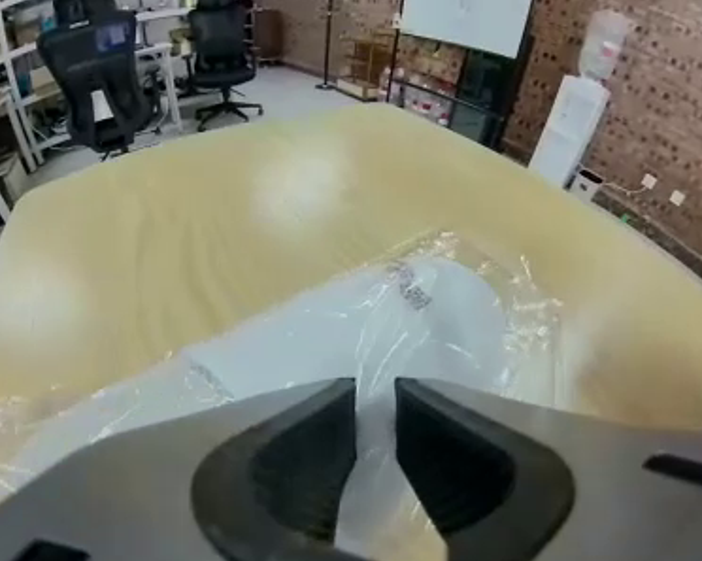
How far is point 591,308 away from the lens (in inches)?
7.17

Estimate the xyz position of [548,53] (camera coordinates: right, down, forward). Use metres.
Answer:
(1.515, -1.720, 1.480)

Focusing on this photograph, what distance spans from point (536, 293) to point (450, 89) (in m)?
2.46

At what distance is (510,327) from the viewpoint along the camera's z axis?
172 millimetres

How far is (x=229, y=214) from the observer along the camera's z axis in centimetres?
23.6

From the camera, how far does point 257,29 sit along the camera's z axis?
368.6 cm

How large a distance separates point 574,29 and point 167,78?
3.25 m

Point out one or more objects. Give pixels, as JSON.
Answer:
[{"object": "clear crinkled plastic bag", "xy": [495, 318]}]

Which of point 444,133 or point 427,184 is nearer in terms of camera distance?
point 427,184

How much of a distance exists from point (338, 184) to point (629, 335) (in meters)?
0.29

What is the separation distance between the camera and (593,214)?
0.28m

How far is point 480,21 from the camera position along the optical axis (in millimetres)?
1402

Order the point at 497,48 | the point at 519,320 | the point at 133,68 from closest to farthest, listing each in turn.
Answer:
the point at 519,320
the point at 133,68
the point at 497,48

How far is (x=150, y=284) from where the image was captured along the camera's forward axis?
0.18 m

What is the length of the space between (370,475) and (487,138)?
2.38 metres

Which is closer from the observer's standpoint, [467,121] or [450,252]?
[450,252]

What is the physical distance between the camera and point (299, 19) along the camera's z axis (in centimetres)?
333.4

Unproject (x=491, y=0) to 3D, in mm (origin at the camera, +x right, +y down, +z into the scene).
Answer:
(942, -1891, 1254)
